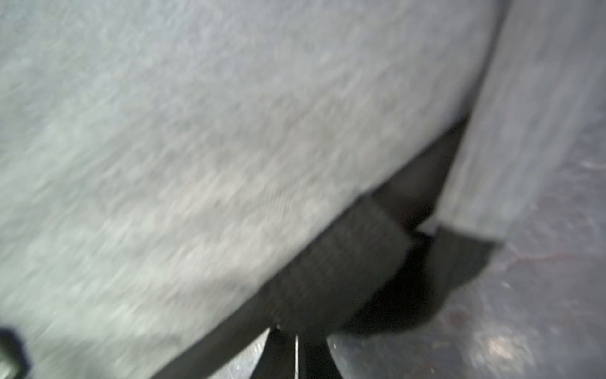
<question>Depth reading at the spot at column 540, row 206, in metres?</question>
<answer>0.069 metres</answer>
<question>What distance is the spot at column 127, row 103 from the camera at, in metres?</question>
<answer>0.077 metres</answer>
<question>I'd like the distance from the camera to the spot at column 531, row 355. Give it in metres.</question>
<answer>0.068 metres</answer>
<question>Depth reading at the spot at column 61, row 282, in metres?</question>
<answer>0.074 metres</answer>
